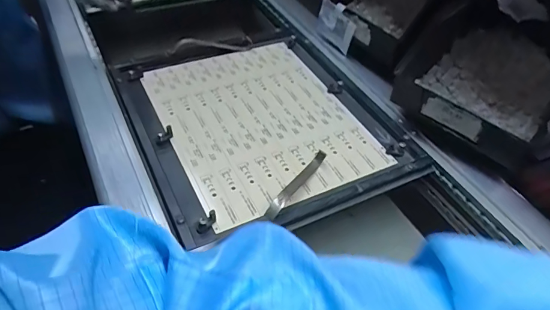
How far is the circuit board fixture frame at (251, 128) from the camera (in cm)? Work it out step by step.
Edge pixels: (164, 204), (427, 154)
Physical size ≈ 31.5 cm
Size in pixels = sqrt((427 - 164)^2 + (204 - 154)^2) = 268 px
Focal length ≈ 410 px
Distance from the camera = focal length * physical size / size in pixels = 410 * 31.5 / 268 = 48.2 cm
